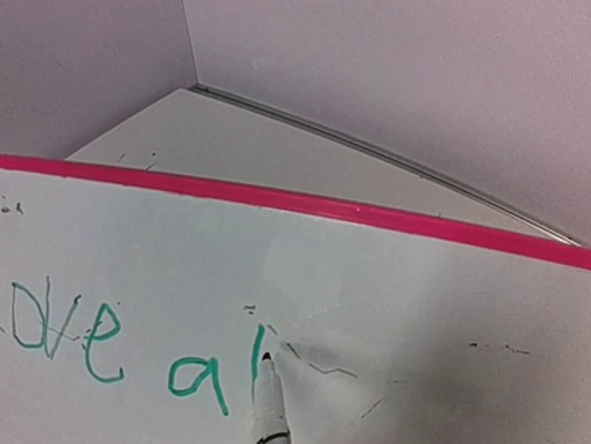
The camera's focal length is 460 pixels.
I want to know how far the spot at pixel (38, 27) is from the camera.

~0.579 metres

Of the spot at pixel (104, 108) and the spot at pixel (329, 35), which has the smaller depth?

the spot at pixel (329, 35)

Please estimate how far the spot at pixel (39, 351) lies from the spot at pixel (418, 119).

~0.538 metres

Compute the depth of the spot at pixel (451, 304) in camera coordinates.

~0.129 metres

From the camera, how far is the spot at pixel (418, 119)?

~0.599 metres

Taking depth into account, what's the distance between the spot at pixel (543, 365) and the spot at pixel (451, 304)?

~0.036 metres

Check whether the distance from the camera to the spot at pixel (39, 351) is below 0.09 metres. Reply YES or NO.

NO

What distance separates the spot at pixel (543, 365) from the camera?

~0.124 metres

